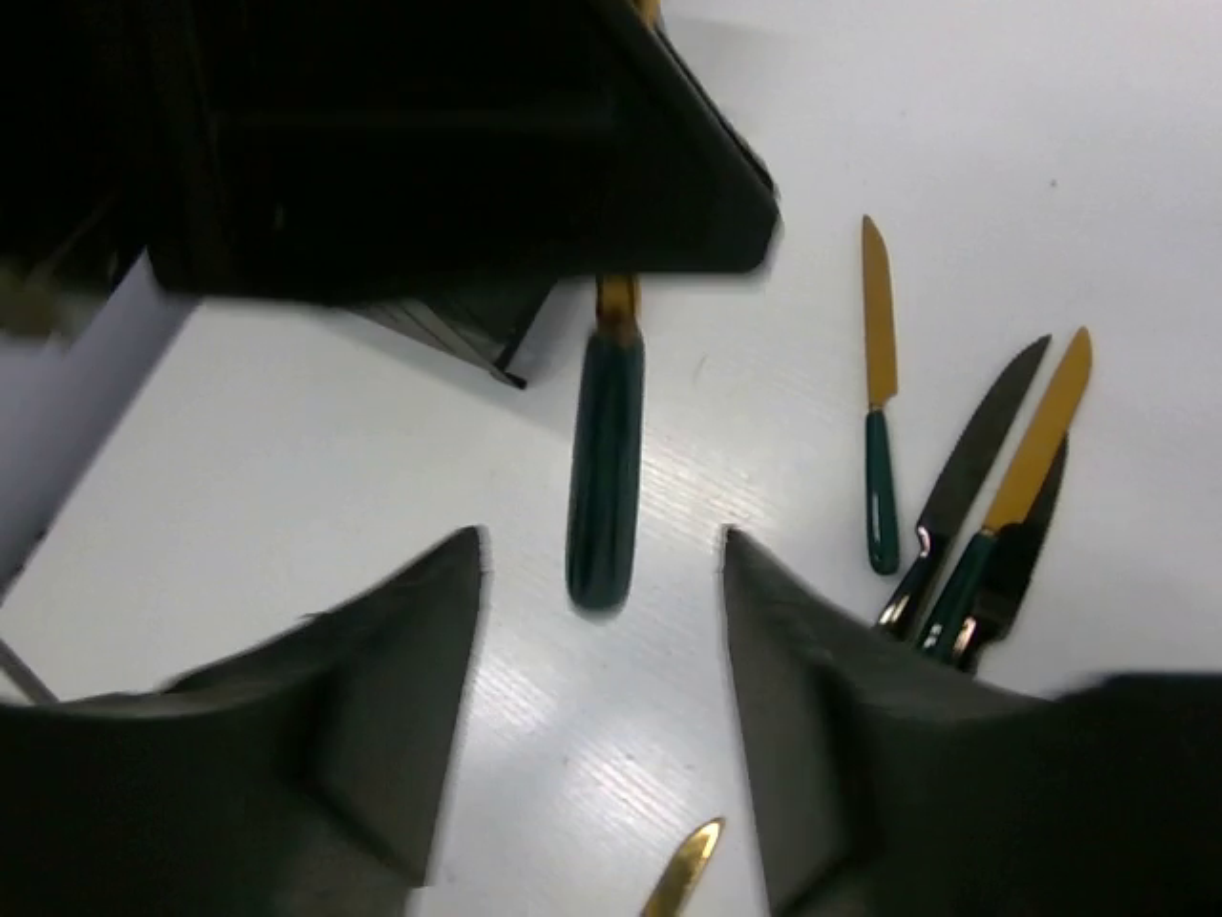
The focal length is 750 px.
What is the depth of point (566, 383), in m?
0.441
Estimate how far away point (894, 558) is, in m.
0.355
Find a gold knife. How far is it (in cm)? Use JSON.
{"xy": [944, 631], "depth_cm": 33.9}
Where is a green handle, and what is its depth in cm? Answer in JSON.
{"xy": [881, 486], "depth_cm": 36.5}
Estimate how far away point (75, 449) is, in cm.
56.7
